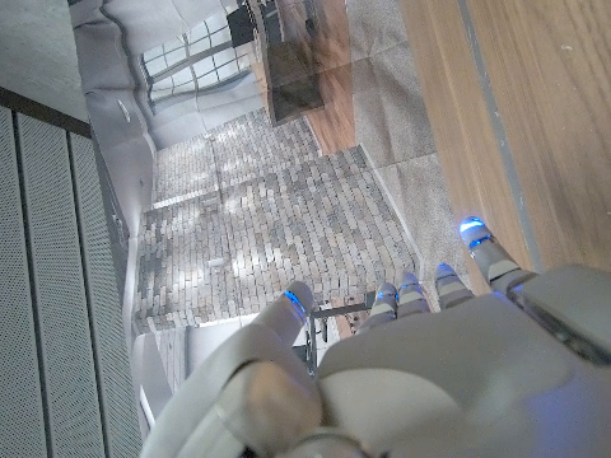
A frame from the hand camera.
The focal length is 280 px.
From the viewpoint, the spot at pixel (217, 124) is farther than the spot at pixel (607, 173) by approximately 56.5 cm.
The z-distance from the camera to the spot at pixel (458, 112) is 32.9 cm.
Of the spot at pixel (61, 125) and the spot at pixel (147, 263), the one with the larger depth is the spot at pixel (61, 125).
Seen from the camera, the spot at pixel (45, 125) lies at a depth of 149.3 cm.
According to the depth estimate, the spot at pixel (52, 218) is 141.6 cm from the camera.
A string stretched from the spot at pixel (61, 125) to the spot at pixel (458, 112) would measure 188.1 cm.
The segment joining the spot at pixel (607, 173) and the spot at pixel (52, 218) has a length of 181.7 cm.
